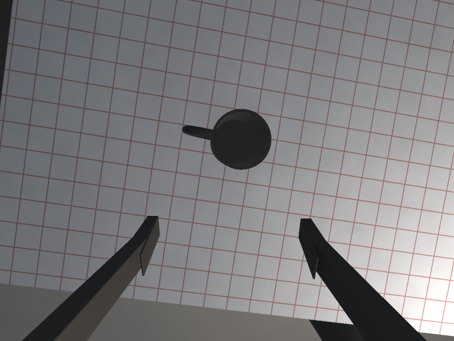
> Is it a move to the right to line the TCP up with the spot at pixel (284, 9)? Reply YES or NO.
YES.
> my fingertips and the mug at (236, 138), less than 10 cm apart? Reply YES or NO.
NO.
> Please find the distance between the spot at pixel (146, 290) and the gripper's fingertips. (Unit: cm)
33 cm.
